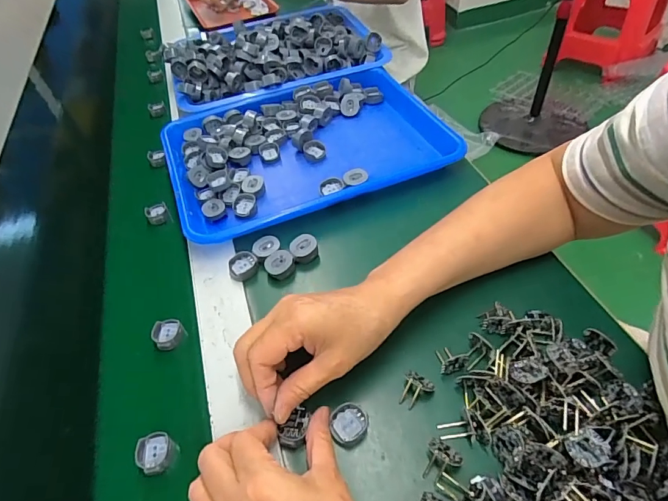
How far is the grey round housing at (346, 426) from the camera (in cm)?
31.8
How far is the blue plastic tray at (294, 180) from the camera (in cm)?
53.4
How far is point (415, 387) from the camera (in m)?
0.321
